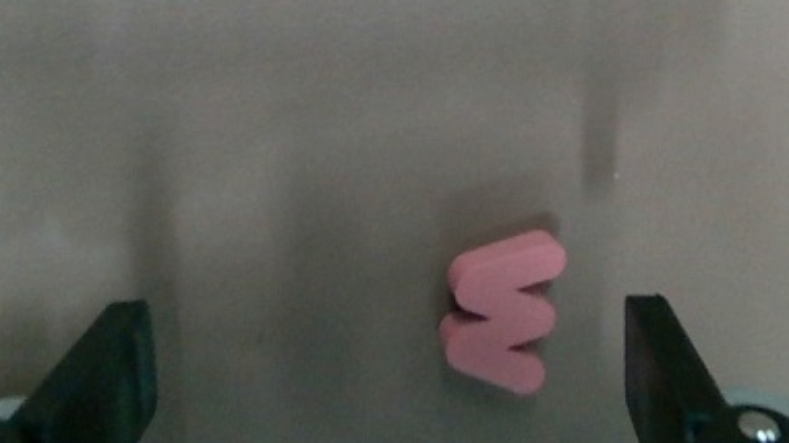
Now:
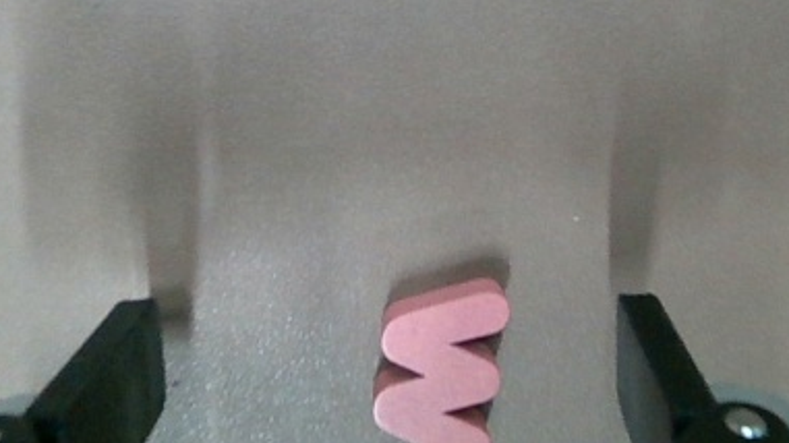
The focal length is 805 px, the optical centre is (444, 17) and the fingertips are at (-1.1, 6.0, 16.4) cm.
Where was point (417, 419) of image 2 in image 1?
[482, 355]
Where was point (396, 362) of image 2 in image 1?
[465, 308]
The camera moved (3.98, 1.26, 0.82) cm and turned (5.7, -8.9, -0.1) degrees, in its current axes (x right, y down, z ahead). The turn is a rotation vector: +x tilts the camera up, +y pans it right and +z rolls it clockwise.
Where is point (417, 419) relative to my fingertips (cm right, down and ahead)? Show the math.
Same point in image 1: (482, 355)
Lens distortion: small
Without the rotation = (482, 355) rotated by (-5.7, 8.9, 0.1) degrees = (614, 462)
Disparity in x = 614 - 417 = 197 px
Pixels from centre = 614 - 444 = 170 px
Depth = (focal length * move right - pixels from centre * move ahead) / disparity = (805 * 3.98 - 170 * 0.82) / 197 = (3203.9 - 139.4) / 197 = 3064.5 / 197 = 15.6 cm
Right of the camera = (x - centre x) * depth / focal length = (417 - 444) * 15.6 / 805 = -0.5 cm
Down from the camera = (y - centre y) * depth / focal length = (419 - 17) * 15.6 / 805 = 7.8 cm
Offset = (right, down, depth) - fingertips = (-0.5, 7.8, 15.6) - (-1.1, 6.0, 16.4) = (0.6, 1.8, -0.8) cm
Between the fingers? maybe
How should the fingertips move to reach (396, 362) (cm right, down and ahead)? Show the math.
Same point in image 1: (465, 308)
Lens distortion: small
Without the rotation = (465, 308) rotated by (-5.7, 8.9, 0.1) degrees = (595, 408)
Disparity in x = 595 - 396 = 199 px
Pixels from centre = 595 - 444 = 151 px
Depth = (focal length * move right - pixels from centre * move ahead) / disparity = (805 * 3.98 - 151 * 0.82) / 199 = (3203.9 - 123.82) / 199 = 3080.08 / 199 = 15.5 cm
Right of the camera = (x - centre x) * depth / focal length = (396 - 444) * 15.5 / 805 = -0.9 cm
Down from the camera = (y - centre y) * depth / focal length = (362 - 17) * 15.5 / 805 = 6.6 cm
Offset = (right, down, depth) - fingertips = (-0.9, 6.6, 15.5) - (-1.1, 6.0, 16.4) = (0.2, 0.6, -0.9) cm
Between the fingers? yes
